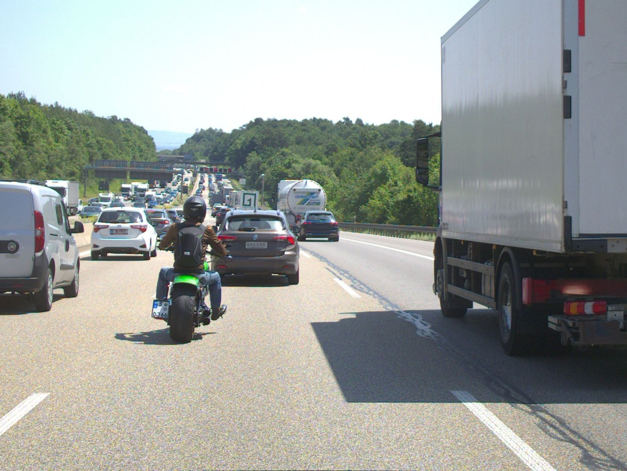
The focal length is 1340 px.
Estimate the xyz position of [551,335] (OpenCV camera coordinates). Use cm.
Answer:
(231, 96, 1309)

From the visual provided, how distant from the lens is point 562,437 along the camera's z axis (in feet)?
30.4

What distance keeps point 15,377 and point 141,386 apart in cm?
138

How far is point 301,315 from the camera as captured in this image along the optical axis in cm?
1924

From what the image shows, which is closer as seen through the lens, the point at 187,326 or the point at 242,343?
the point at 187,326

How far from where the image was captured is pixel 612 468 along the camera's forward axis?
321 inches

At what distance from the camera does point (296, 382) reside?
1190 centimetres

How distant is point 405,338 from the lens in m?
16.2

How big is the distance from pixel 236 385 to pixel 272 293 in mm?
12636

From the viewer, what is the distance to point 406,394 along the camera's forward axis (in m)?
11.4

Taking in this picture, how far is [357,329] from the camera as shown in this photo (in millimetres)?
17316

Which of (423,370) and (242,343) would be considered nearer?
(423,370)

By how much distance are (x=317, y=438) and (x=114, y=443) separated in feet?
4.48

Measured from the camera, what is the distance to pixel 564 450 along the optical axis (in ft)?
28.7

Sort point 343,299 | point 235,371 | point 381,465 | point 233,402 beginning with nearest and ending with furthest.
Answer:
point 381,465 < point 233,402 < point 235,371 < point 343,299

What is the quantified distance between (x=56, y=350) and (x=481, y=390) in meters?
5.07

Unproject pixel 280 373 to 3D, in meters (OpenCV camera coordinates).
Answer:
(-0.31, 1.29, 12.75)

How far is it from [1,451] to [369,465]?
2.33 metres

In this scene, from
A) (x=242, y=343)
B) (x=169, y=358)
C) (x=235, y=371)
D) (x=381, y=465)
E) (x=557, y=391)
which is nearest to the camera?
(x=381, y=465)

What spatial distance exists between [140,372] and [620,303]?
14.7 feet

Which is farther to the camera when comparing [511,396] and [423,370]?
[423,370]

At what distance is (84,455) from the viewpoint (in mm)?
8338

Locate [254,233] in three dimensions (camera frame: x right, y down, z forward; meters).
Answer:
(-1.13, -0.03, 25.49)
